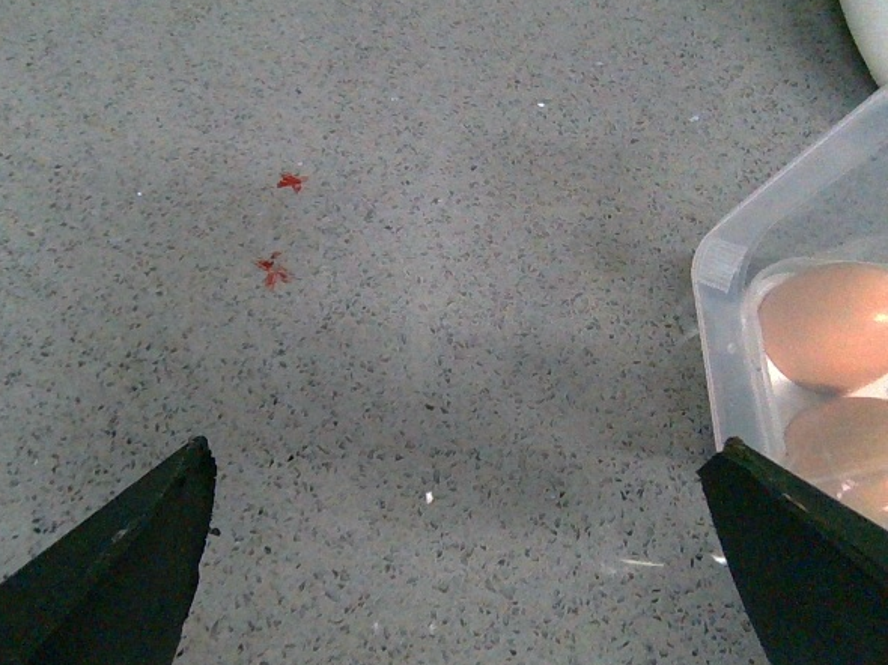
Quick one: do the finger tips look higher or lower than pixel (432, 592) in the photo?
higher
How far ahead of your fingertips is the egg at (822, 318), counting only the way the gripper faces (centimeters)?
8.3 cm
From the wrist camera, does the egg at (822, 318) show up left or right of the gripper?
right
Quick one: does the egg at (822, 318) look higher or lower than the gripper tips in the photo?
higher
